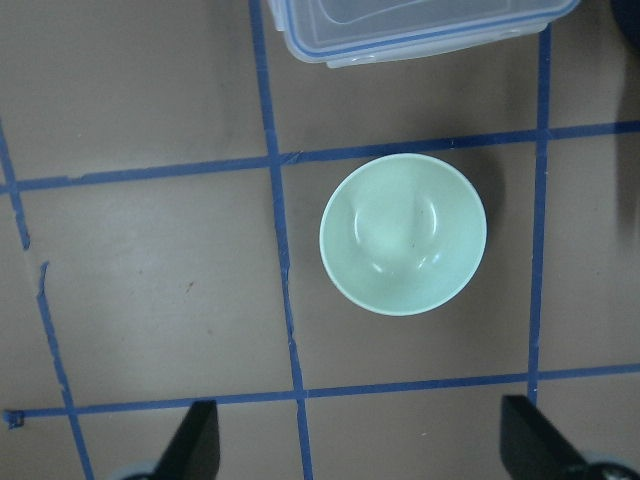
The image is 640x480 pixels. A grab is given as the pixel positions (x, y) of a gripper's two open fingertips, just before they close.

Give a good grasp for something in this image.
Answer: [[415, 219], [479, 184]]

